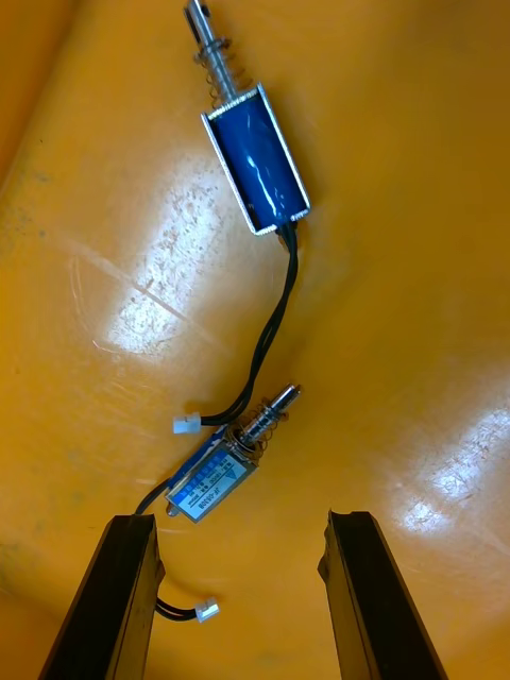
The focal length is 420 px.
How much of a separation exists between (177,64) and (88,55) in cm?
2.3

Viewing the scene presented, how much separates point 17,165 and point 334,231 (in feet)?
0.29

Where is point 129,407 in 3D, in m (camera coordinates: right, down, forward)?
(-0.038, 0.025, 0.137)

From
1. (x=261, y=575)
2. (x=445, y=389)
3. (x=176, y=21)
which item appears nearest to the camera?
(x=176, y=21)

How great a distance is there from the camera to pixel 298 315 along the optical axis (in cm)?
11.9

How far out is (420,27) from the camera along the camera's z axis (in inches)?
3.69

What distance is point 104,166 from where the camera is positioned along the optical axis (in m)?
0.11

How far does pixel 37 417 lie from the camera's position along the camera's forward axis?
14.3 cm

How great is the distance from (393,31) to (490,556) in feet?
0.51

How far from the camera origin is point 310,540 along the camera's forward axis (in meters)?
0.14

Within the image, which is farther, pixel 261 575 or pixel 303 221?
pixel 261 575

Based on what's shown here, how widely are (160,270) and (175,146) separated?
0.03 m

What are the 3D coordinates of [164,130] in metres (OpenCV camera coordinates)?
(-0.021, -0.052, 0.108)

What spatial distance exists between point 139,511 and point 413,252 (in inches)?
4.88

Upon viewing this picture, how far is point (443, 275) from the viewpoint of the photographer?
0.11m

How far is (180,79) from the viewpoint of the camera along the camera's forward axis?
104 millimetres

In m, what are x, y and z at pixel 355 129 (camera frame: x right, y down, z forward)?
(0.027, -0.049, 0.102)

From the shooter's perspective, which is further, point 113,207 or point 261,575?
point 261,575

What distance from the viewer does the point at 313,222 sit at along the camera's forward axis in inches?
4.35

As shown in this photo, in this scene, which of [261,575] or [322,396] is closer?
[322,396]

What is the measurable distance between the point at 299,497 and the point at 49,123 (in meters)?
0.14

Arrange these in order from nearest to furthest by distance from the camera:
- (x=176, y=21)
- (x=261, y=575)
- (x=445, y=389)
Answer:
(x=176, y=21), (x=445, y=389), (x=261, y=575)

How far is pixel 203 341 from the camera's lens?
0.412 ft
